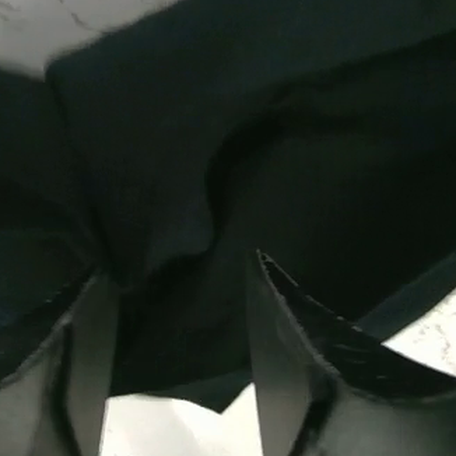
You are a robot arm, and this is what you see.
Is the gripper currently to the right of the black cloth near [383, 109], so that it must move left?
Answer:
No
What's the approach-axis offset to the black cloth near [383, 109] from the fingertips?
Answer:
9.9 cm
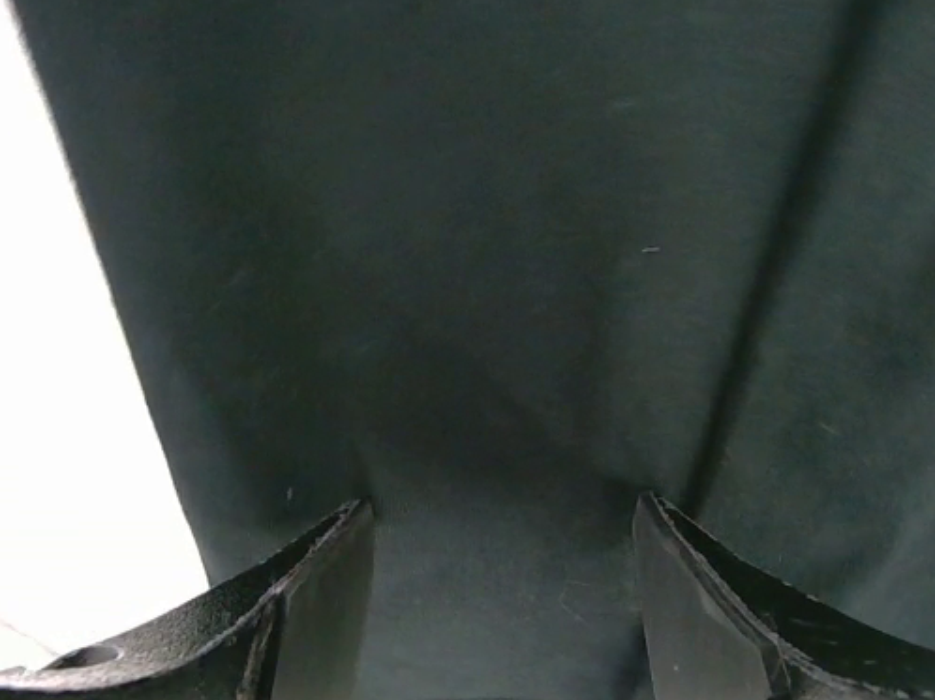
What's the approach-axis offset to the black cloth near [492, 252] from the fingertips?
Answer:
1.8 cm
